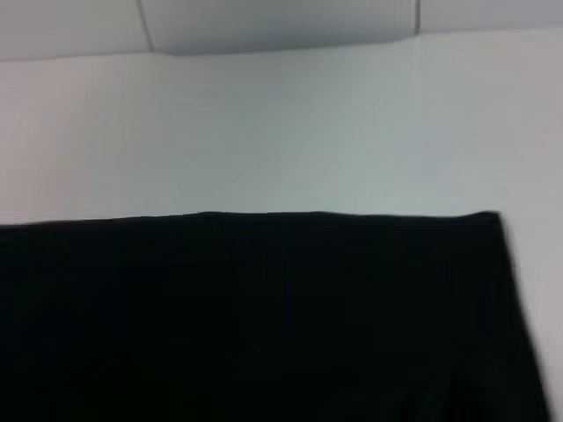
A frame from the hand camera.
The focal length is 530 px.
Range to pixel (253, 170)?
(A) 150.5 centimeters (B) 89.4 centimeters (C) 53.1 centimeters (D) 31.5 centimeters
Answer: C
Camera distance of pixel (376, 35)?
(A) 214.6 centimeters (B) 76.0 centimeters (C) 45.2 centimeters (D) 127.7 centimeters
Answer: B
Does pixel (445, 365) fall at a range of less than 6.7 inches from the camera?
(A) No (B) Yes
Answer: A
